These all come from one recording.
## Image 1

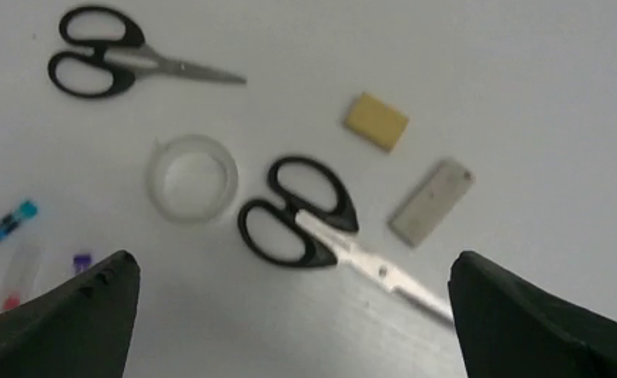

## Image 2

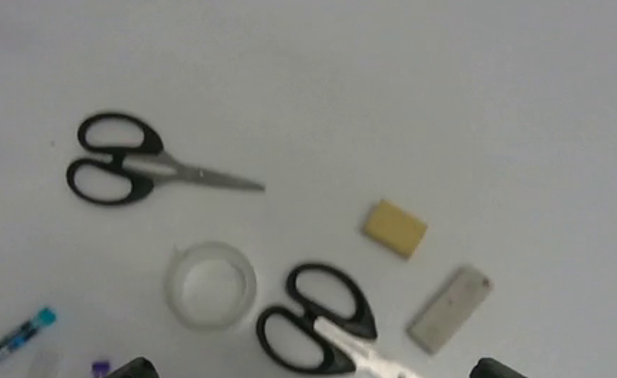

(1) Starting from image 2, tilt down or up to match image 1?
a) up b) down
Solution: b
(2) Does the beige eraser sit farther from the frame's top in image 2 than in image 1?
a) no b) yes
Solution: b
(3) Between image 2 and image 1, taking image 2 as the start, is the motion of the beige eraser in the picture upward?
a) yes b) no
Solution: a
